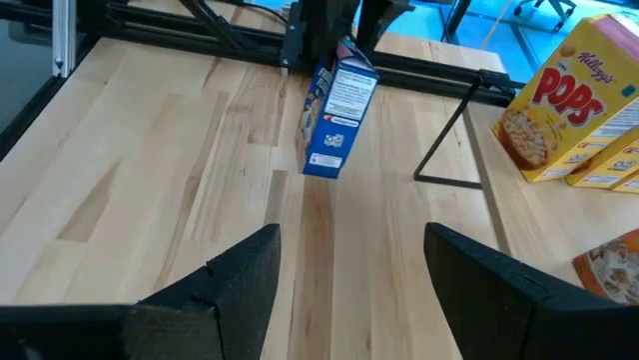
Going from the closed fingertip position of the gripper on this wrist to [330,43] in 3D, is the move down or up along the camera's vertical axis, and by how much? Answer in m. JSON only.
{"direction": "up", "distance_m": 0.146}

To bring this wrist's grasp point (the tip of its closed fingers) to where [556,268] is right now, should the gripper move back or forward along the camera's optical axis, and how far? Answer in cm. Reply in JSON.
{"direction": "forward", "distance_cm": 14.6}

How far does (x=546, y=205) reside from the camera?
29.2 cm

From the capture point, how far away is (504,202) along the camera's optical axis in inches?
11.27

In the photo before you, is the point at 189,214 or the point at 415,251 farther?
the point at 415,251

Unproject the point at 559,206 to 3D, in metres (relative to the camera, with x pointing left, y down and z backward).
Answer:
(-0.214, 0.025, -0.293)

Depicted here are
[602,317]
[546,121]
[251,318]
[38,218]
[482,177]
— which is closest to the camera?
[602,317]

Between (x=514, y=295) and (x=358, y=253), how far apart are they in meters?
0.340

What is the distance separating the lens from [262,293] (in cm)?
8.4

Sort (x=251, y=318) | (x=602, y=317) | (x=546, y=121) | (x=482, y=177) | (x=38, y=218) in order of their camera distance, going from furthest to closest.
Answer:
(x=38, y=218) > (x=482, y=177) > (x=546, y=121) > (x=251, y=318) > (x=602, y=317)

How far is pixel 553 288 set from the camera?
2.46 inches

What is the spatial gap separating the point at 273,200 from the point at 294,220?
0.128 feet

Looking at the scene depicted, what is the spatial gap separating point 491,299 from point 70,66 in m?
0.619

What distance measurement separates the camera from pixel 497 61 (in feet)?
2.347

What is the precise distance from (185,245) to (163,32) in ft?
1.294

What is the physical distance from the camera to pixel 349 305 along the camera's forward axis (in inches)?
14.07

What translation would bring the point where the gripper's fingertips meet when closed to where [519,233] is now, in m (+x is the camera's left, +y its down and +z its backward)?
(-0.152, 0.027, -0.160)

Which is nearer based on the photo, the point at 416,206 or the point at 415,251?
the point at 415,251

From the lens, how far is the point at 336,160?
1.111 feet

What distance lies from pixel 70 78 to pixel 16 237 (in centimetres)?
25.6

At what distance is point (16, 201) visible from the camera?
358 mm

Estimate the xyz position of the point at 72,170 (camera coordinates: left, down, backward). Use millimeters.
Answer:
(309, -11, -391)

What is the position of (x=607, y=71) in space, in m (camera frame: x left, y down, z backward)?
(-0.203, -0.078, -0.232)

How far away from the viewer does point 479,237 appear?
439 mm

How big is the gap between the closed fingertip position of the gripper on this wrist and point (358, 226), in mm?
312

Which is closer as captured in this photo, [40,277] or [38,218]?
[40,277]

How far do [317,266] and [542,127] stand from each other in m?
0.266
